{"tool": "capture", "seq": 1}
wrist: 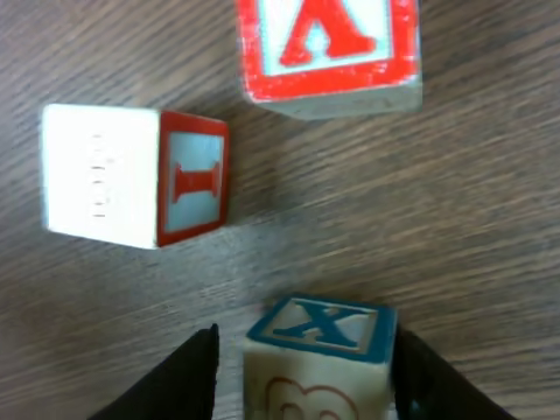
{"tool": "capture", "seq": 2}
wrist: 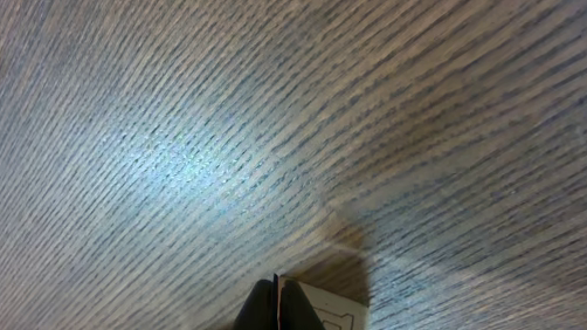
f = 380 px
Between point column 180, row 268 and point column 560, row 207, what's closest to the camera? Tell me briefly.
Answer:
Closer: point column 560, row 207
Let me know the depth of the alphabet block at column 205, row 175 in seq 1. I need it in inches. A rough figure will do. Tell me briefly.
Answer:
Maybe 4 in.
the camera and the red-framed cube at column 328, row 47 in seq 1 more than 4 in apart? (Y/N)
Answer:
N
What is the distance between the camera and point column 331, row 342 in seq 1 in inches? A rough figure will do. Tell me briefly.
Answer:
About 3 in.
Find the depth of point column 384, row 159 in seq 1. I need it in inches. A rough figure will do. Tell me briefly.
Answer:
Around 4 in.
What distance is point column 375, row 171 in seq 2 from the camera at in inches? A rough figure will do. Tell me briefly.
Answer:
That's 4 in.
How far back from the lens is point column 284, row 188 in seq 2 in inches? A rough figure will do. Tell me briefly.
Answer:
Around 4 in.
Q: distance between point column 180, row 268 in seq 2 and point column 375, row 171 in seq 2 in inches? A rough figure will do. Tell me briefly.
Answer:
Approximately 3 in.
